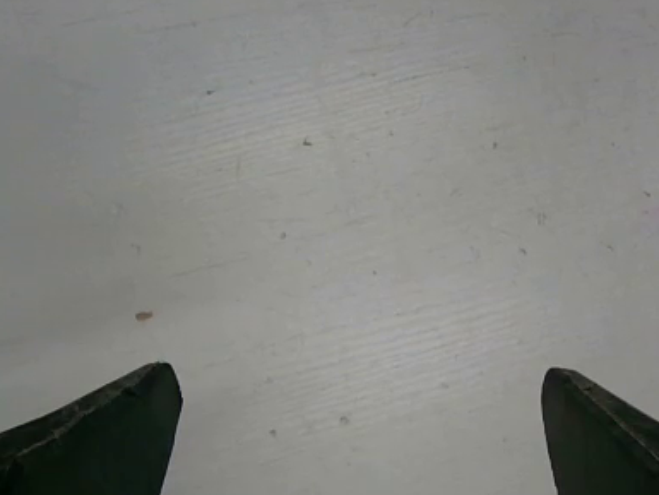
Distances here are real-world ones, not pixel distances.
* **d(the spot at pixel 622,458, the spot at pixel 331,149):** 23.8 cm.
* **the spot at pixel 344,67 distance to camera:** 31.6 cm.
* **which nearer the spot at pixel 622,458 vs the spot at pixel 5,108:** The spot at pixel 622,458.
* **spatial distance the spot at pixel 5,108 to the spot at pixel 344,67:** 14.4 cm.
